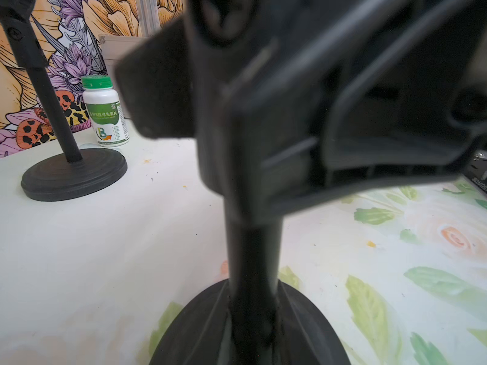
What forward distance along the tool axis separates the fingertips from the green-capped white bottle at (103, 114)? 29.4 centimetres
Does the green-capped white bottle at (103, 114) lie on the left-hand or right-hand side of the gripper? left
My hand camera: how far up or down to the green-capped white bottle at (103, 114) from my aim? up by 1.9 centimetres
